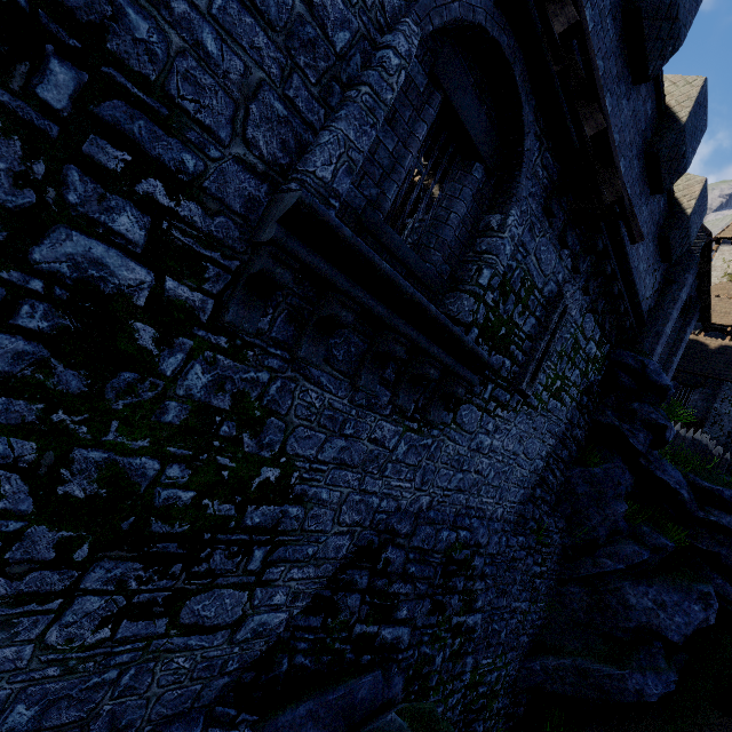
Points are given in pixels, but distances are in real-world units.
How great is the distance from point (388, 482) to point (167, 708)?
3.91m

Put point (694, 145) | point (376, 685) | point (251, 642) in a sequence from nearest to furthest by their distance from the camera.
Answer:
point (251, 642)
point (376, 685)
point (694, 145)

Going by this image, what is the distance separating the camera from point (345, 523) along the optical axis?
18.4ft

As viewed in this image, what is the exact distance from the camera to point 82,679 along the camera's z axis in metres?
3.70

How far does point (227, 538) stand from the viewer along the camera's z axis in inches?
170

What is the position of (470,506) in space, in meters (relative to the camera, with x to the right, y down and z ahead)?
(2.33, 3.13, 8.16)

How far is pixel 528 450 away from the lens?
9398 mm

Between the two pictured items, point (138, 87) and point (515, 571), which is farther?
point (515, 571)

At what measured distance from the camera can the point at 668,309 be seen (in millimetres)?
13844

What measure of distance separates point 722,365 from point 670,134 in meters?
20.2

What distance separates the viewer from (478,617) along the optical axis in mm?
8523

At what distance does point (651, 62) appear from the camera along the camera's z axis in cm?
635

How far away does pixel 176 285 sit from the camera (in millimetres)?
3266

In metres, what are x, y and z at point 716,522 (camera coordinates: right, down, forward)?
(12.26, 5.46, 12.80)

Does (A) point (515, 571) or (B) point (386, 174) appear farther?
(A) point (515, 571)

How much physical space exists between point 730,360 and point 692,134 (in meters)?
19.9

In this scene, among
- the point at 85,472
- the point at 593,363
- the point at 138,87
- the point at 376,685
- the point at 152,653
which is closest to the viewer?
the point at 138,87

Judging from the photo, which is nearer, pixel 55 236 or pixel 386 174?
pixel 55 236

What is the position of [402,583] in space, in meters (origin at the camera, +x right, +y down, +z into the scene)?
(0.64, 3.90, 6.55)

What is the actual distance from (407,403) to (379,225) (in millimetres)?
2499

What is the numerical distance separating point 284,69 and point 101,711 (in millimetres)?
6769

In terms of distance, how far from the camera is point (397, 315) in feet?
14.8

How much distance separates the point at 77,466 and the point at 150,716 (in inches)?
137
